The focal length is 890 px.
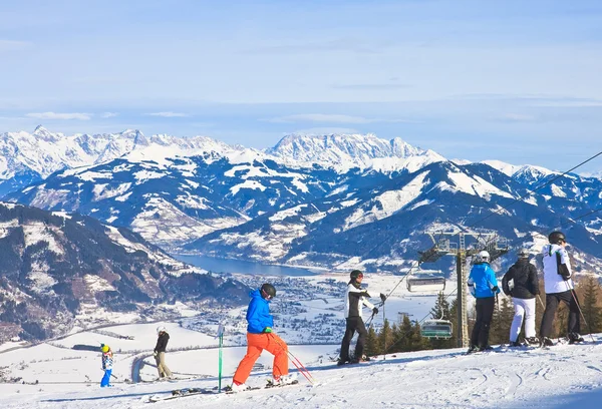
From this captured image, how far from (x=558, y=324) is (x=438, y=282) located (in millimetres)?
20293

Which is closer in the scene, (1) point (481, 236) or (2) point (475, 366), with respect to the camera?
(2) point (475, 366)

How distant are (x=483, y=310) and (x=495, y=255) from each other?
96.8 feet

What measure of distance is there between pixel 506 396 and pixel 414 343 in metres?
36.0

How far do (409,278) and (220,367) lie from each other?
862 inches

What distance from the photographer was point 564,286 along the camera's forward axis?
20.3m

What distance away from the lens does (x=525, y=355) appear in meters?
19.9

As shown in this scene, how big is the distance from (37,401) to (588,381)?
13.4m

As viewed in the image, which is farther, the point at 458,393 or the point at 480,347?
the point at 480,347

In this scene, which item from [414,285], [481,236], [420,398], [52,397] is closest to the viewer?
[420,398]

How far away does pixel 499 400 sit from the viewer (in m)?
15.3

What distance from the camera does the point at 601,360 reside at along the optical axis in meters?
18.4

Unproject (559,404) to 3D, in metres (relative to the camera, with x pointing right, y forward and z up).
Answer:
(4.19, 14.50, -3.25)

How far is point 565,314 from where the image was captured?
2040 inches

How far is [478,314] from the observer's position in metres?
20.8

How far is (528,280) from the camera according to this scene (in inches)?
810

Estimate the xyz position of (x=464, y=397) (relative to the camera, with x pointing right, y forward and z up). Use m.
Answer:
(2.88, 15.82, -3.42)

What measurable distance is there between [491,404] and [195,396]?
22.2 ft

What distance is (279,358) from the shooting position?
1858 cm

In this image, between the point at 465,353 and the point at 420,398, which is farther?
the point at 465,353

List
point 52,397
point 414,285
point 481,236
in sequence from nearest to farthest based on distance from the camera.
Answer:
point 52,397 → point 414,285 → point 481,236

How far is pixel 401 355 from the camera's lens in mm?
25578

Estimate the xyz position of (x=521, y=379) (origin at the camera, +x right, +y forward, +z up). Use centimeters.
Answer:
(417, 1695, -332)
